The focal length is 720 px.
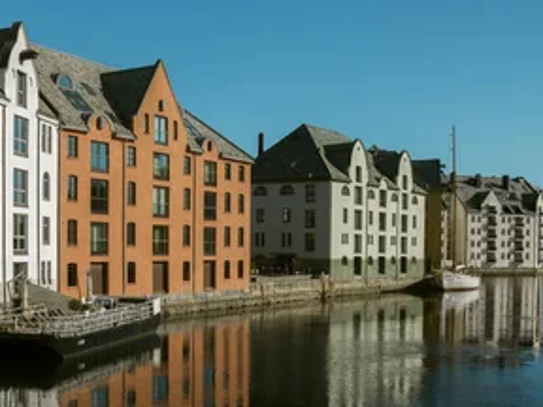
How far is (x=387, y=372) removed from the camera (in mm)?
32393

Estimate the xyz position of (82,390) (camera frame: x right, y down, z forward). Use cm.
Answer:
(-708, 701, 2622)

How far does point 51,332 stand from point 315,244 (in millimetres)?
49140

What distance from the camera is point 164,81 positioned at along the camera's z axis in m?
54.7

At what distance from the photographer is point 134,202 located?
166ft

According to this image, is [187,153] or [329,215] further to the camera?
[329,215]

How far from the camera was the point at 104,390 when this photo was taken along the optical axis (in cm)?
2636

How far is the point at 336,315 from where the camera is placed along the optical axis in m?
58.3

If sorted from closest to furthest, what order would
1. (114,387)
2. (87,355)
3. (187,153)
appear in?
1. (114,387)
2. (87,355)
3. (187,153)

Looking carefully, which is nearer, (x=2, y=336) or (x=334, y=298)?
(x=2, y=336)

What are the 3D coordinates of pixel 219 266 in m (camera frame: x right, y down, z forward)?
(-4.41, 5.34, 60.73)

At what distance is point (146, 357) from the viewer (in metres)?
34.7

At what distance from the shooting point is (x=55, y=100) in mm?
46160

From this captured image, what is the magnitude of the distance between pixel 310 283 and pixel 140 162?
26.1 metres

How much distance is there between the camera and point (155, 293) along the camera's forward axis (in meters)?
52.9

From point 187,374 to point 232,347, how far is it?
830cm

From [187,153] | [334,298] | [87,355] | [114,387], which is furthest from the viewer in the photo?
[334,298]

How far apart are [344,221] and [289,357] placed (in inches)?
1741

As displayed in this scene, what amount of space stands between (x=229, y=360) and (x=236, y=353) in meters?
2.39

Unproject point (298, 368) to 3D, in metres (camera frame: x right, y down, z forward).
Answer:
(1.23, 7.58, 33.07)

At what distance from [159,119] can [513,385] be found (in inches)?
1300

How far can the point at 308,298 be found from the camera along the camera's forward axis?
70433mm
